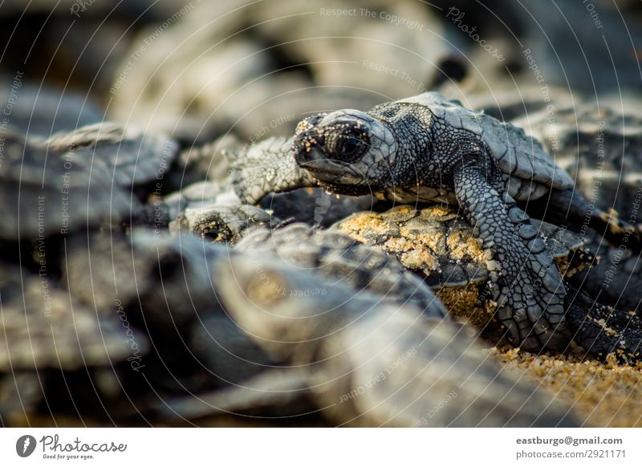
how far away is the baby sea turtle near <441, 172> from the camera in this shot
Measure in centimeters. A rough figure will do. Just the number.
12

